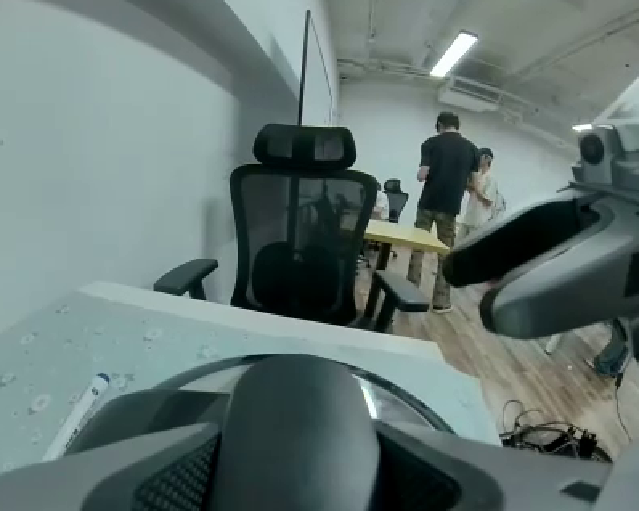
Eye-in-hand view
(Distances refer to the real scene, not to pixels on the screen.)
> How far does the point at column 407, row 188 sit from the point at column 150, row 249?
435.8 cm
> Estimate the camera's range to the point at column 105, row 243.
44.4 cm
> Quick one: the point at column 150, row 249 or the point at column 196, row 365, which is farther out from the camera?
the point at column 150, row 249
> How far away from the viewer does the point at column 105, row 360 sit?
18.3 cm
